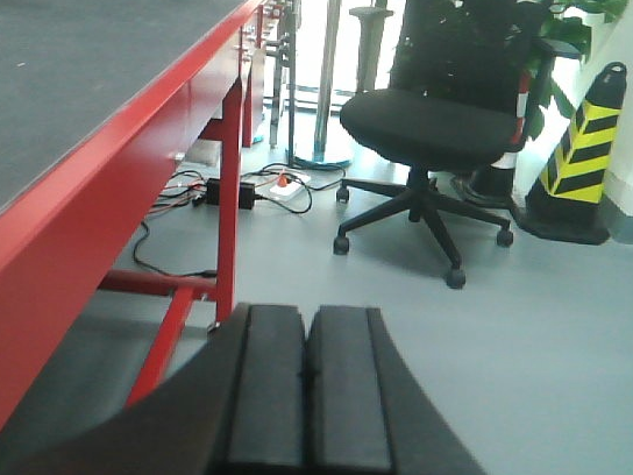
In the real scene, point <132, 359> and point <251, 64> are separated by 0.7 meters, point to point.
The depth of point <251, 64> is 1.1 meters.
Between point <227, 1> and point <27, 9>, the one that comes first in depth is point <27, 9>.
